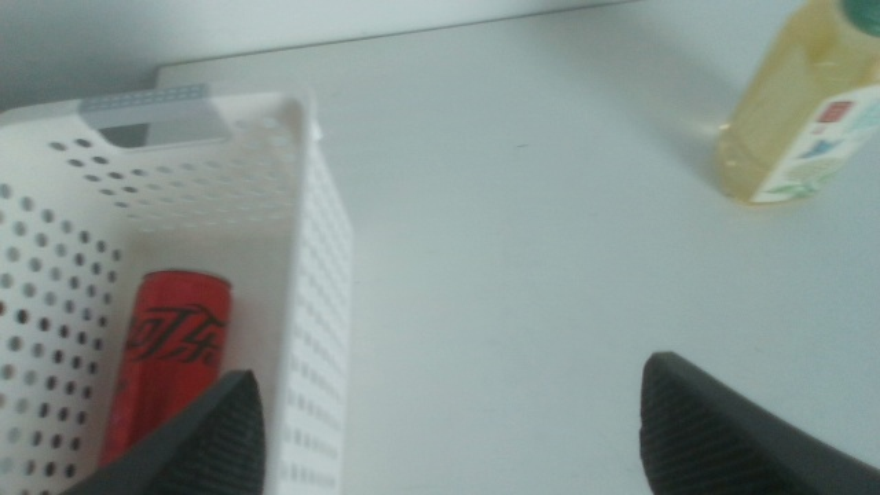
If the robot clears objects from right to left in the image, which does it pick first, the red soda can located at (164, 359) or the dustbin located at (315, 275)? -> the dustbin
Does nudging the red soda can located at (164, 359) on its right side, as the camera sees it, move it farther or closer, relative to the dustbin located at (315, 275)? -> farther
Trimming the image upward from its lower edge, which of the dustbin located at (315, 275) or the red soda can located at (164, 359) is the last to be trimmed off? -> the dustbin
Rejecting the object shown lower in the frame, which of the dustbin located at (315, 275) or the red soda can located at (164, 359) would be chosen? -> the dustbin
